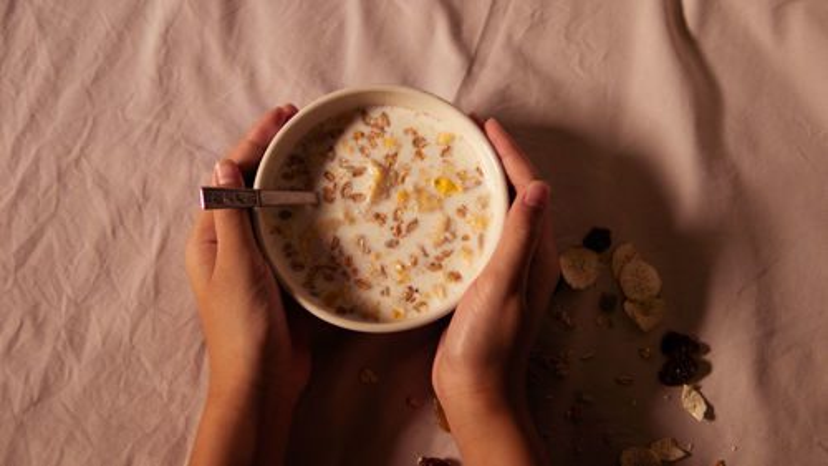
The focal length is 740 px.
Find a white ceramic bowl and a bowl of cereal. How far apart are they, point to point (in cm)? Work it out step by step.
White ceramic bowl: pixel (353, 103), depth ≈ 42.8 cm
Bowl of cereal: pixel (380, 206), depth ≈ 42.0 cm
Difference across the image ≈ 6.2 cm
Depth difference = 42.8 − 42.0 = 0.8 cm
Total distance = √(difference across the image² + depth difference²) = √(6.2² + 0.8²) = 6.3 cm
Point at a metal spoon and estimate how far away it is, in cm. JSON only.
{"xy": [252, 198], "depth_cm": 39.6}
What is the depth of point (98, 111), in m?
0.497
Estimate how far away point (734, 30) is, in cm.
50.0
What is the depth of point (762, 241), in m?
0.482
